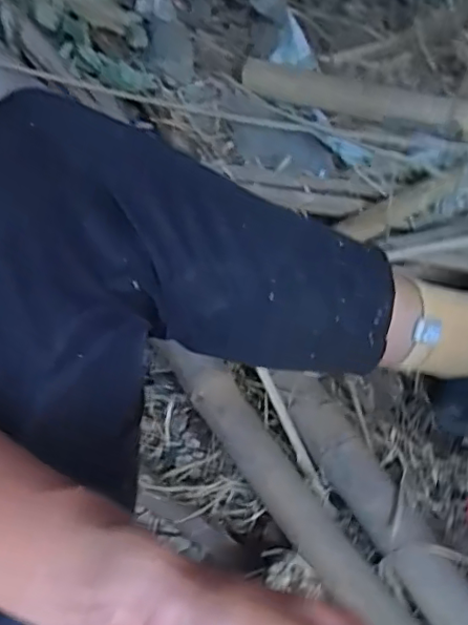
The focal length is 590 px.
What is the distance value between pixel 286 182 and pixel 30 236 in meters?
0.47

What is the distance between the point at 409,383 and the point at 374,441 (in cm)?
9.5

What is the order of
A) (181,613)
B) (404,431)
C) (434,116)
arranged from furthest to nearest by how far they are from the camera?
(434,116) > (404,431) > (181,613)

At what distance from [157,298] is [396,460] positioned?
0.976ft

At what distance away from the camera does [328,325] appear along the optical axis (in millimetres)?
502

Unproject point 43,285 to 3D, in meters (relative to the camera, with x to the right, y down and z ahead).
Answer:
(-0.105, -0.008, 0.372)

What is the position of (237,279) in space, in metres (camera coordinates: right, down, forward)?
(0.005, -0.017, 0.458)

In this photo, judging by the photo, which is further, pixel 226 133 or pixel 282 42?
pixel 282 42

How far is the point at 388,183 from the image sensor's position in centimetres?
79.4

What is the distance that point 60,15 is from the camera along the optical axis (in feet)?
3.21

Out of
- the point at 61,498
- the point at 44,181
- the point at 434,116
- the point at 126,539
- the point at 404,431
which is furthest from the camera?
the point at 434,116

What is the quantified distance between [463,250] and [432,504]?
0.29 m

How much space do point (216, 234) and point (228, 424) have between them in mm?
217

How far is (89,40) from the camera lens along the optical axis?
97.4 centimetres

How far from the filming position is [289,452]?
589 millimetres

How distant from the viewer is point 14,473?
0.27 meters

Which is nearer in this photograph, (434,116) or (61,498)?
(61,498)

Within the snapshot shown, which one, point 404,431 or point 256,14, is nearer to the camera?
point 404,431

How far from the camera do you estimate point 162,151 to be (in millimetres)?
471

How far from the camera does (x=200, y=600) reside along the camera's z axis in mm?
201

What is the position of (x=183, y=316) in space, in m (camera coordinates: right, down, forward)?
(-0.034, 0.009, 0.455)

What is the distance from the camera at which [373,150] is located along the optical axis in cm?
81.6

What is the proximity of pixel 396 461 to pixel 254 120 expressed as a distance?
1.649 ft
